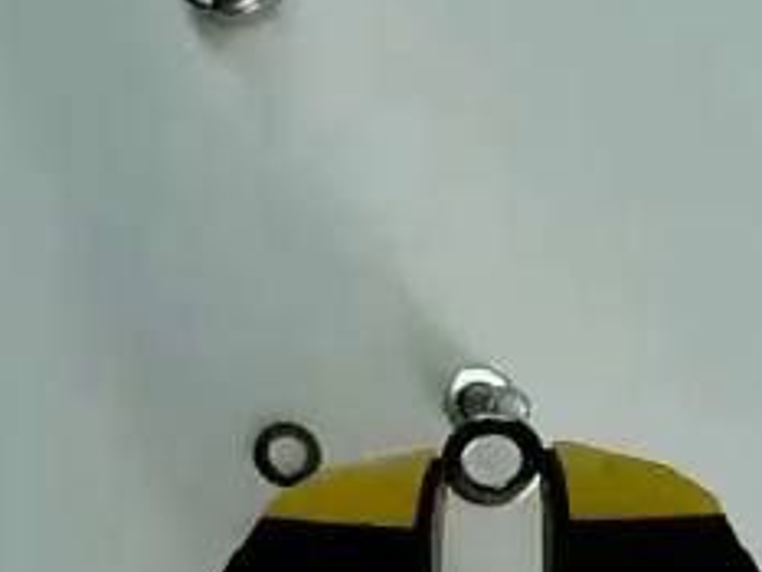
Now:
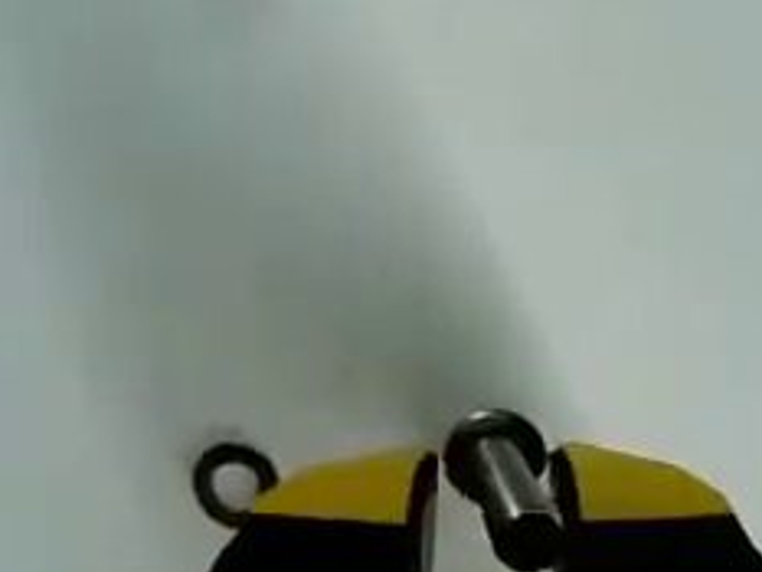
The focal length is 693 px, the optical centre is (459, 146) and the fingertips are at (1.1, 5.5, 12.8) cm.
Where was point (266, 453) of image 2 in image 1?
[312, 431]
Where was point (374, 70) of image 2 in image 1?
[382, 151]
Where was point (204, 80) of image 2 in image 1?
[252, 160]
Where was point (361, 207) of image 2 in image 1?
[377, 253]
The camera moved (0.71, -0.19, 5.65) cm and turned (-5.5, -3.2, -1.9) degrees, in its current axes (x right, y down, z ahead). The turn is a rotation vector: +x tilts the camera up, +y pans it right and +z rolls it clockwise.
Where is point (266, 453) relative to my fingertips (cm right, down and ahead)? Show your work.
Match in image 1: (312, 431)
Lens distortion: significant, but it mostly cancels in the depth
Without the rotation = (312, 431) rotated by (5.5, 3.2, 1.9) degrees = (348, 349)
Disparity in y = 349 − 453 = -104 px
Pixels from centre = 349 − 146 = 203 px
Depth = (focal length × move down − pixels from centre × move ahead) ÷ disparity = (693 × (-0.19) − 203 × 5.65) ÷ (-104) = (-131.67 − 1146.95) ÷ (-104) = -1278.62 ÷ (-104) = 12.3 cm
Right of the camera ≈ -3.8 cm
Down from the camera ≈ 6.1 cm
From the fingertips = (right, down, depth) − fingertips = (-3.8, 6.1, 12.3) − (1.1, 5.5, 12.8) = (-4.9, 0.6, -0.5) cm
Is that point where the fingertips would close? maybe
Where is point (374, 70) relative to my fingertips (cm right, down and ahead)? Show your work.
Match in image 1: (382, 151)
Lens distortion: small
Without the rotation = (382, 151) rotated by (5.5, 3.2, 1.9) degrees = (422, 83)
Disparity in x = 422 − 374 = 48 px
Pixels from centre = 422 − 459 = -37 px
Depth = (focal length × move right − pixels from centre × move ahead) ÷ disparity = (693 × 0.71 − (-37) × 5.65) ÷ 48 = (492.03 − (-209.05)) ÷ 48 = 701.08 ÷ 48 = 14.6 cm
Right of the camera = (x − centre x) × depth ÷ focal length = (374 − 459) × 14.6 ÷ 693 = -1.8 cm
Down from the camera = (y − centre y) × depth ÷ focal length = (70 − 146) × 14.6 ÷ 693 = -1.6 cm
From the fingertips = (right, down, depth) − fingertips = (-1.8, -1.6, 14.6) − (1.1, 5.5, 12.8) = (-2.9, -7.1, 1.8) cm
Is that point where the fingertips would close? no
